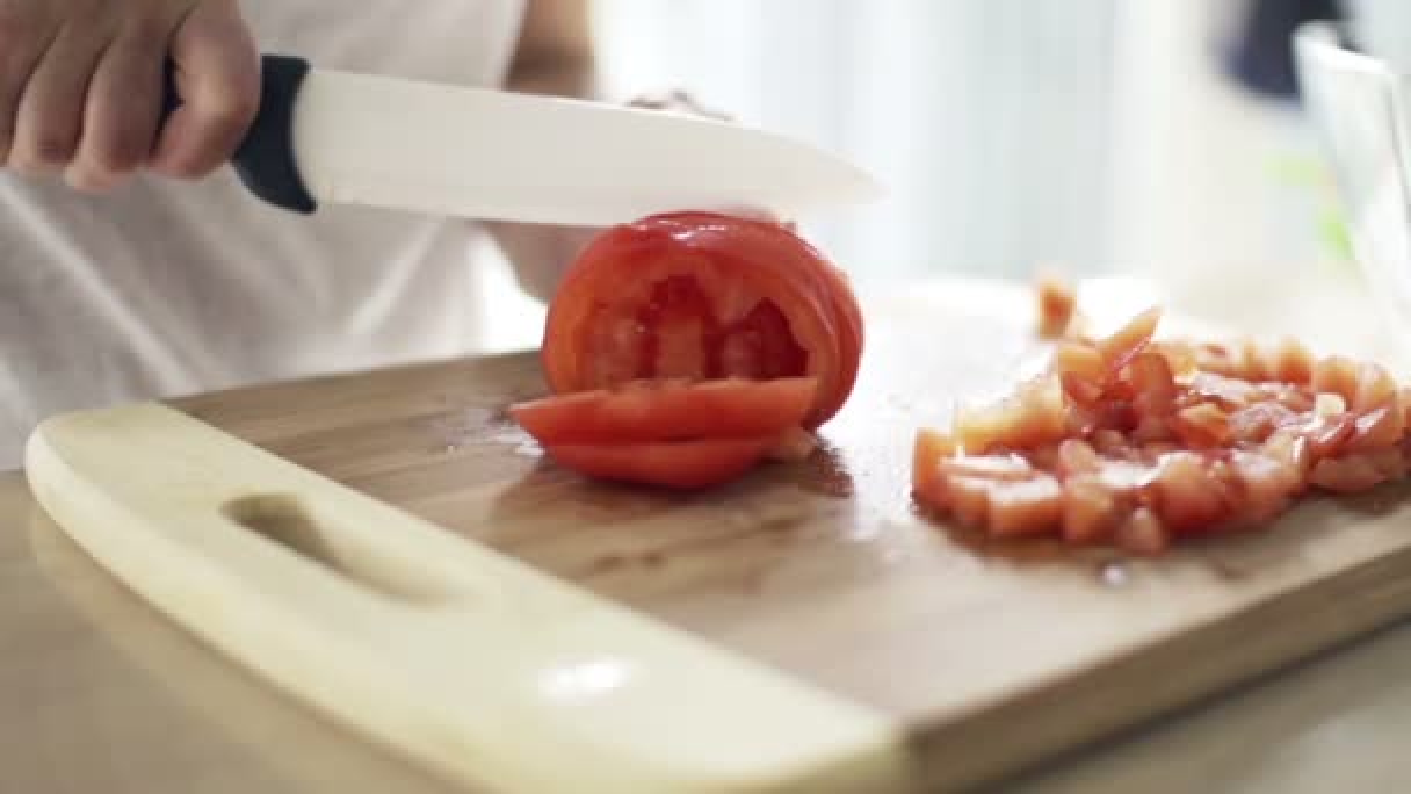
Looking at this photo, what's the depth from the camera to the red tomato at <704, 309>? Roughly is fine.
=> Approx. 63 cm
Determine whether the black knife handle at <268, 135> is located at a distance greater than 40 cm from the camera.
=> Yes
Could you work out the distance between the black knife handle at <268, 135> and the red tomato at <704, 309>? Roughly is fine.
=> Approx. 12 cm
